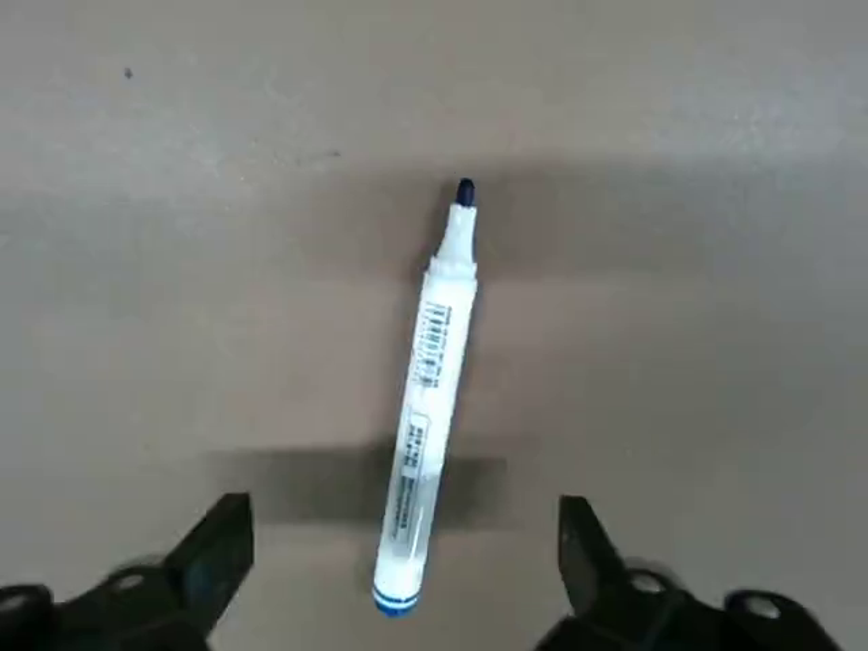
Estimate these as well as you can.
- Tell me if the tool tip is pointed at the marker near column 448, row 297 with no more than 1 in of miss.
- no
